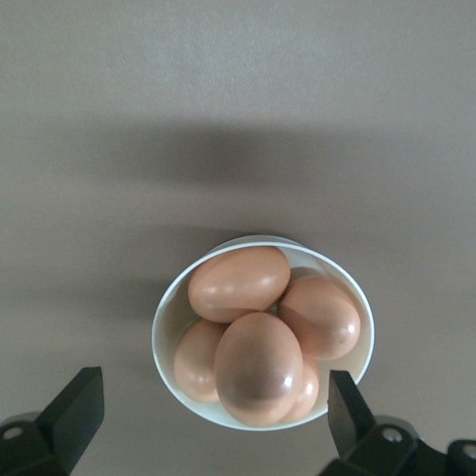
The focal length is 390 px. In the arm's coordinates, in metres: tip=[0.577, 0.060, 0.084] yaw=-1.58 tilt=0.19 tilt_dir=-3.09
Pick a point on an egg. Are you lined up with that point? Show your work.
Egg: at (258, 368)
Going straight down, the gripper lands at: (221, 354)
Error right in the picture: about 0.017 m
Error up in the picture: about -0.003 m
Picture right, in the arm's axes = (cos(yaw), sin(yaw)) = (cos(-1.58), sin(-1.58)) = (-0.009, -1.000)
Picture up, in the arm's axes = (-sin(yaw), cos(yaw)) = (1.000, -0.009)
Move = error right * picture right + error up * picture up = 0.017 * (-0.009, -1.000) + (-0.003) * (1.000, -0.009) = (-0.003, -0.017) m
Target = tip + move = (0.577, 0.060) + (-0.003, -0.017) = (0.574, 0.043) m
Distance to move = sqrt((-0.003)^2 + (-0.017)^2) = 0.017 m
Lined up (within 0.02 m)? 0.017 < 0.02, so yes
